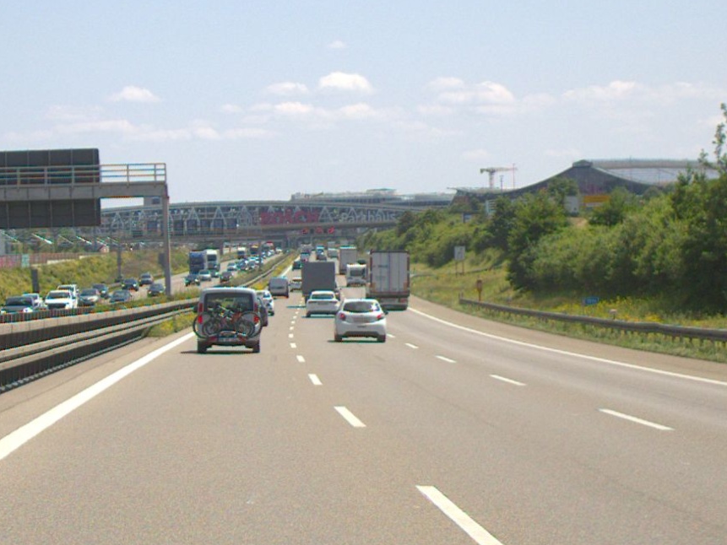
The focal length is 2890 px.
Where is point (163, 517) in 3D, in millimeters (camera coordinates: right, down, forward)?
(-1395, 1695, 20081)

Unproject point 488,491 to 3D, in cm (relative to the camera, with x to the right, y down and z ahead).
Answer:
(99, 173, 2305)

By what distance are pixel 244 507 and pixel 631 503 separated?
2913 mm

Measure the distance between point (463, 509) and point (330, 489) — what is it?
2.21 m

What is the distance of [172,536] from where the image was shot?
18.3m

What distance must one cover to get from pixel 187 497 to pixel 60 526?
9.67 feet

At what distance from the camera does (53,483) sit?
2319cm

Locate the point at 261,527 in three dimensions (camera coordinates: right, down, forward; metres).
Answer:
(-0.68, 1.70, 19.34)

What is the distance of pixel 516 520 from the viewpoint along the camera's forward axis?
1971cm

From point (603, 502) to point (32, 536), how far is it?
5.32 metres

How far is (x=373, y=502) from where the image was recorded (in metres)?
21.4

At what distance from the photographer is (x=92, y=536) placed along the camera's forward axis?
1832 cm

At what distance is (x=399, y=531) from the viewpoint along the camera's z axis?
1881 cm

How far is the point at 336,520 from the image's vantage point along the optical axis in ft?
64.2

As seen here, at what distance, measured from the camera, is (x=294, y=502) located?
21420mm

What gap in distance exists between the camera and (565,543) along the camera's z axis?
59.6ft
